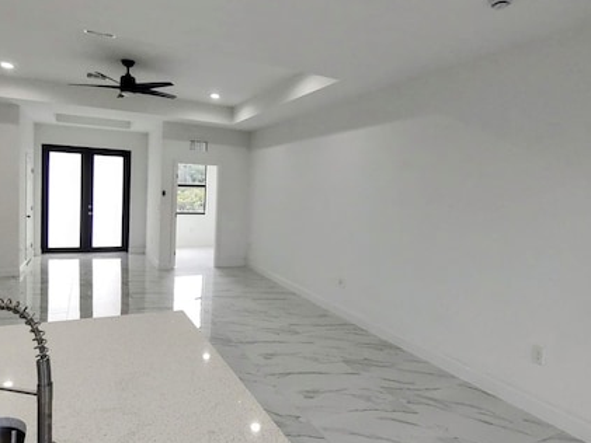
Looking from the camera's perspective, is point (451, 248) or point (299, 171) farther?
point (299, 171)

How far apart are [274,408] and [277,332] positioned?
1.52 m

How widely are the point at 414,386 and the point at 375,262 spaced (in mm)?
1512

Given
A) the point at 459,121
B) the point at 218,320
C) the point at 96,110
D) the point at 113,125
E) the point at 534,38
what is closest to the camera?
the point at 534,38

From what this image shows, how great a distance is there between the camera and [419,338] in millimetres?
3977

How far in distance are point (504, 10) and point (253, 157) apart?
5.50 metres

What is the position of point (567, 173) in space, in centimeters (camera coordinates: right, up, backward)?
(178, 32, -283)

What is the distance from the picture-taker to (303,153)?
6036mm

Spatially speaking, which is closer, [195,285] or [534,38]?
[534,38]

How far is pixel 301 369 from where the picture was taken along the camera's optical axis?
139 inches

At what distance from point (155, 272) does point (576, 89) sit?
622 centimetres

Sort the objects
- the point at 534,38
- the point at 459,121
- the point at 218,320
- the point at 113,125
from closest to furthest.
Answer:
the point at 534,38, the point at 459,121, the point at 218,320, the point at 113,125

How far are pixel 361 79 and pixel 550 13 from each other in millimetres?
1803

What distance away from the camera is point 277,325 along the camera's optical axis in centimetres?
461

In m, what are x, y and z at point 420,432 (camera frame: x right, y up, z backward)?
(0.78, -1.32, -2.69)

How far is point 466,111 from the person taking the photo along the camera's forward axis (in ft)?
11.6

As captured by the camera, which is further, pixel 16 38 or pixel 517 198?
pixel 16 38

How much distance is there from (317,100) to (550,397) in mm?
3718

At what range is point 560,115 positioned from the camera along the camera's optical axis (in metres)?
2.85

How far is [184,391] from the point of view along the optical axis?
4.14 ft

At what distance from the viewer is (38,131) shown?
26.2 ft

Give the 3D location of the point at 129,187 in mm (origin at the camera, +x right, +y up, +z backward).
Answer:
(-3566, 738, -8911)

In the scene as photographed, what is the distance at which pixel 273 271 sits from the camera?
6889 millimetres
